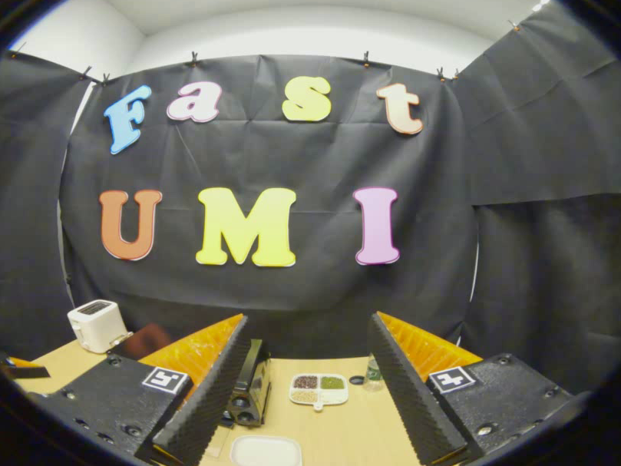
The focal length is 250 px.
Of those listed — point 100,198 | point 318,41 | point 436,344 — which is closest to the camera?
point 436,344

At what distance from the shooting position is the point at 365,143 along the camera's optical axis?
2.817 ft

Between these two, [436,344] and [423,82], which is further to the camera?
[423,82]

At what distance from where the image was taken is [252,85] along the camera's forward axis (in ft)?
2.731

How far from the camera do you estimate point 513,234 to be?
0.629 m

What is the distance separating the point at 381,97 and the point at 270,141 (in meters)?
0.537

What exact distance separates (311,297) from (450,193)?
70.8 centimetres

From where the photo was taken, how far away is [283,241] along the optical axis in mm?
838

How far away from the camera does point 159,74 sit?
0.741 metres

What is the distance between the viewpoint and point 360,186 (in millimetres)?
861

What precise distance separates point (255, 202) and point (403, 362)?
0.805 metres

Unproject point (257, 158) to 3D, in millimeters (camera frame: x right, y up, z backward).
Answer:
(-193, 306, -841)

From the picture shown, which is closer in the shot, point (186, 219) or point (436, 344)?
point (436, 344)

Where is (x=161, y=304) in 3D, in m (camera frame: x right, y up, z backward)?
(-0.529, -0.298, -0.724)

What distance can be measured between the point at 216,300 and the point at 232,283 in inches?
3.85

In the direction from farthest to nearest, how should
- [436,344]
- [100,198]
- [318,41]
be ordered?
[318,41], [100,198], [436,344]

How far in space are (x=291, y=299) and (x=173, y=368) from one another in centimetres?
77.2

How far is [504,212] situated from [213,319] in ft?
3.743

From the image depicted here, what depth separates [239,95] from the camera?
0.829m

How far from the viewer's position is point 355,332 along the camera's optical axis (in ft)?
2.729

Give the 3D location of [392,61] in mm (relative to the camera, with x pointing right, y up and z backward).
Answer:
(425, 971, -891)

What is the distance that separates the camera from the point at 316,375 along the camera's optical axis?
0.632 m

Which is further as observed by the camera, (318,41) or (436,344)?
(318,41)
